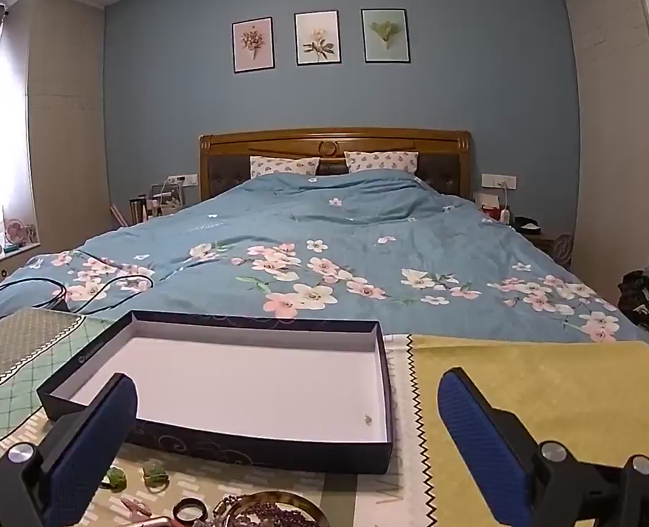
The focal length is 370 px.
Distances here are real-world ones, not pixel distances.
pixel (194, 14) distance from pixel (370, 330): 110.5 inches.
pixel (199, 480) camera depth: 8.5 inches.
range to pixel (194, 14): 85.9 inches.
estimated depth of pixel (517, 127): 83.0 inches.
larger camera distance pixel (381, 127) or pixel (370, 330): Pixel (381, 127).
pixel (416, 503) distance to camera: 7.9 inches.
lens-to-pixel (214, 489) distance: 8.2 inches.
